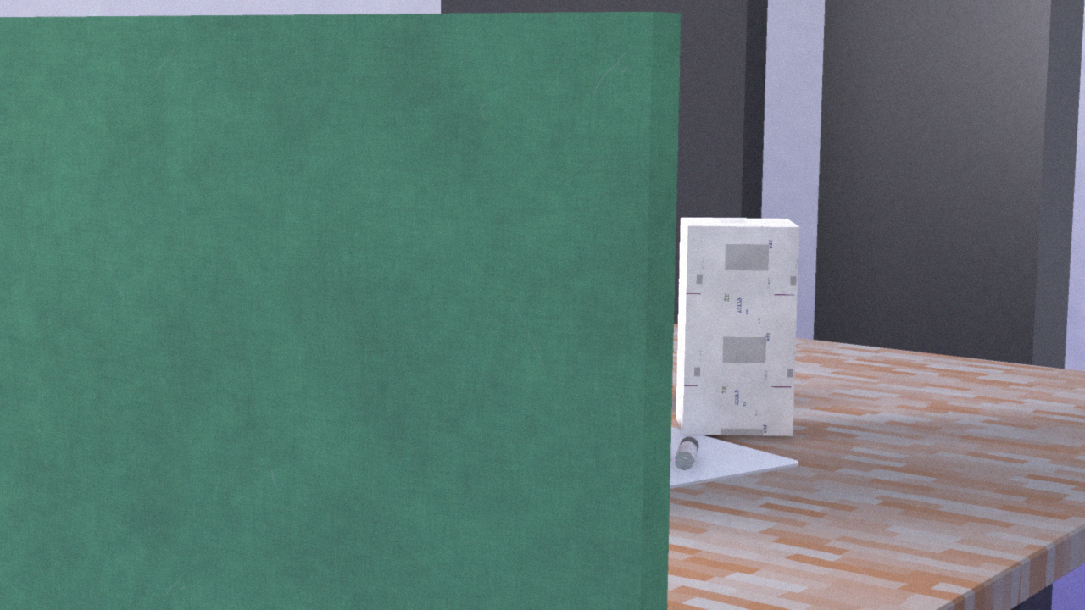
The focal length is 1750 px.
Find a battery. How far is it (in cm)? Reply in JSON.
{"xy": [687, 453], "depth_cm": 126.7}
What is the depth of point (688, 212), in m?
3.02
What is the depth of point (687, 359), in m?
1.38
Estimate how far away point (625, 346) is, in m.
0.68
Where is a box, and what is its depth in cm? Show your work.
Pixel: (737, 326)
Edges: (735, 435), (740, 218)
Size in the image = √((740 − 735)² + (435 − 218)²) = 217 px
Actual size ≈ 17.2 cm
Distance = focal length × actual size / size in the image = 1750 × 17.2 / 217 = 138.7 cm
